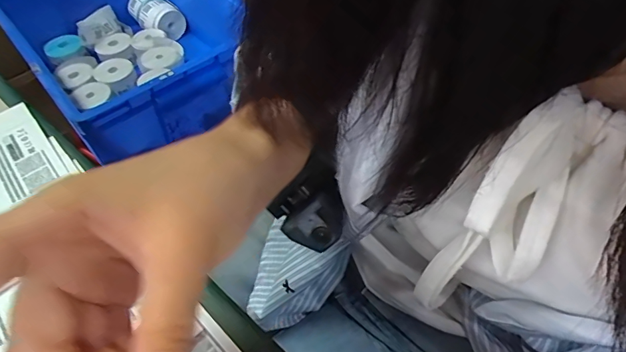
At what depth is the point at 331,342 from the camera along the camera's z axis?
15.30 inches

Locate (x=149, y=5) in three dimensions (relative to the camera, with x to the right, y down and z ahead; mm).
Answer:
(-320, -333, 840)

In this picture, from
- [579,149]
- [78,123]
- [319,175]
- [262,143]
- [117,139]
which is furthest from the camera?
[117,139]

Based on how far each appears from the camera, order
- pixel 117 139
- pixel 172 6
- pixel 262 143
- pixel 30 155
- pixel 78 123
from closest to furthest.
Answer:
pixel 262 143 → pixel 30 155 → pixel 78 123 → pixel 117 139 → pixel 172 6

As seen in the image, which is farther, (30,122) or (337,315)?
(337,315)

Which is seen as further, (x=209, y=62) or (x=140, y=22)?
(x=140, y=22)

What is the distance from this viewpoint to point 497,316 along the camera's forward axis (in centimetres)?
22.7

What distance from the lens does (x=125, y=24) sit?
860 millimetres

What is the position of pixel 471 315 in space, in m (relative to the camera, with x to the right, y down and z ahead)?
(0.106, 0.093, 0.287)

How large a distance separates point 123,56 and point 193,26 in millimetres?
161

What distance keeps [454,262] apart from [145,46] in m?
0.749

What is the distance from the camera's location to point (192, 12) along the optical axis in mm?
853

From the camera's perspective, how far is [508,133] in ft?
0.479

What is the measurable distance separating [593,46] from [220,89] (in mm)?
550

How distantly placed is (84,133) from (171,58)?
0.281 m

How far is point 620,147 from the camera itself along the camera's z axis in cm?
13.8

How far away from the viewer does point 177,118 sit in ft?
2.015

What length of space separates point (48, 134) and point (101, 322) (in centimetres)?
22.7

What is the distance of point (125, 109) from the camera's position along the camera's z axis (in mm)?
554

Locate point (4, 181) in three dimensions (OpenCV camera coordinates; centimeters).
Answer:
(-20.2, 0.4, 28.1)

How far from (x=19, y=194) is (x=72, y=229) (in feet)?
0.618

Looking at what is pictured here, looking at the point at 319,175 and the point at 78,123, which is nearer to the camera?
the point at 319,175

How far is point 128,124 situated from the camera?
563mm
